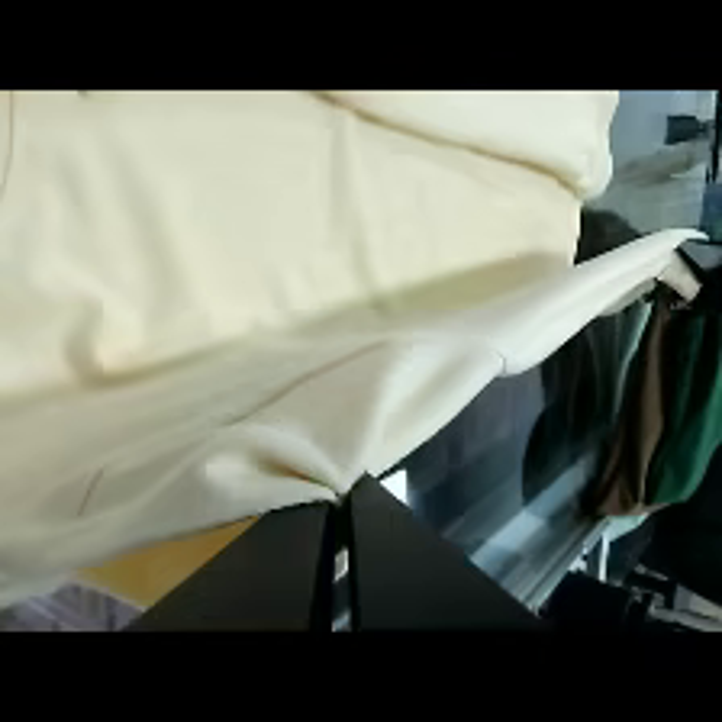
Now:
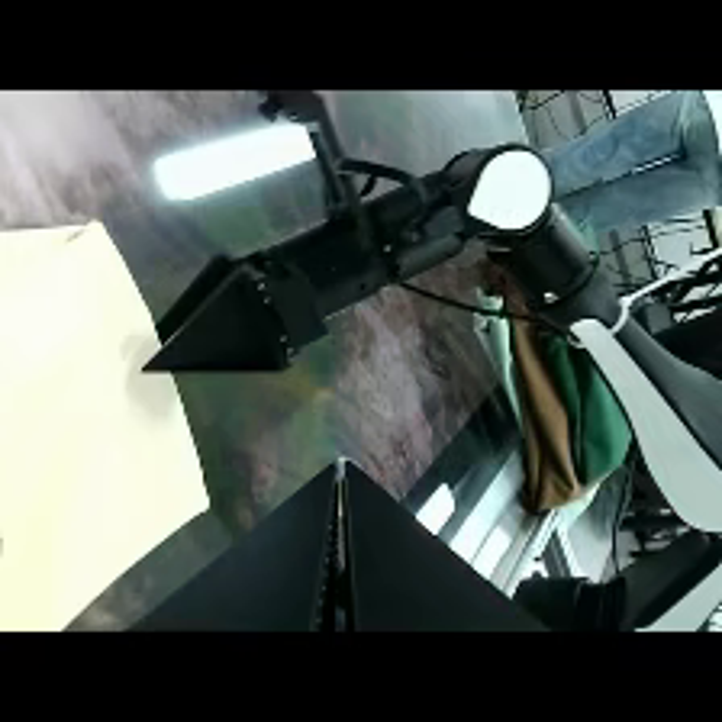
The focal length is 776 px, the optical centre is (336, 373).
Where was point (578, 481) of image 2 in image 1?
[644, 497]
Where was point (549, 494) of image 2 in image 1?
[611, 500]
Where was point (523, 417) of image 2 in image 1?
[620, 414]
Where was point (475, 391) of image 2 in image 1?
[588, 369]
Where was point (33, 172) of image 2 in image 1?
out of view
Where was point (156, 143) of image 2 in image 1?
out of view
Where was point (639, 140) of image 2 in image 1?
out of view
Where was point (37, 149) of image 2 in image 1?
out of view
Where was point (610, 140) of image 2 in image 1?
out of view
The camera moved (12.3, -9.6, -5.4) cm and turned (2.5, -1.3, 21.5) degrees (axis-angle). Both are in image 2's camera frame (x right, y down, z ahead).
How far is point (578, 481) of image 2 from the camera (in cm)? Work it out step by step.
Same point in image 1: (644, 497)
Lens distortion: small
Without the rotation = (644, 497) rotated by (-2.5, 1.3, -21.5) degrees = (696, 406)
Shift in x = 696 - 578 = 118 px
Pixels from centre = 696 - 336 = 360 px
Depth = (focal length * move right - pixels from centre * move ahead) / shift = (776 * 12.3 - 360 * (-5.4)) / 118 = (9544.8 - (-1944)) / 118 = 11488.8 / 118 = 97.4 cm
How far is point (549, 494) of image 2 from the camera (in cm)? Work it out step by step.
Same point in image 1: (611, 500)
Lens distortion: small
Without the rotation = (611, 500) rotated by (-2.5, 1.3, -21.5) degrees = (666, 421)
Shift in x = 666 - 549 = 117 px
Pixels from centre = 666 - 336 = 330 px
Depth = (focal length * move right - pixels from centre * move ahead) / shift = (776 * 12.3 - 330 * (-5.4)) / 117 = (9544.8 - (-1782)) / 117 = 11326.8 / 117 = 96.8 cm
